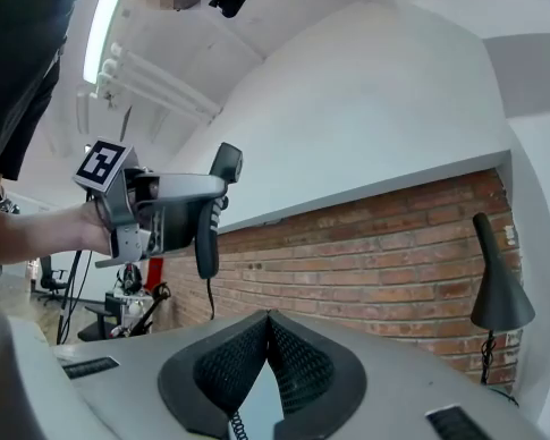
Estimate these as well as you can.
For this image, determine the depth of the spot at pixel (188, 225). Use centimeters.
21.1 cm
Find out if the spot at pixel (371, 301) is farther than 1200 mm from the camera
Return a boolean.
false
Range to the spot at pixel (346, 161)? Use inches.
21.2 in
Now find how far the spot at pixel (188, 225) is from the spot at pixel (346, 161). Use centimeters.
51.9 cm
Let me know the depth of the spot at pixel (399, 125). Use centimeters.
43.7 cm
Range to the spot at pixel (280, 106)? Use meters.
0.857 m
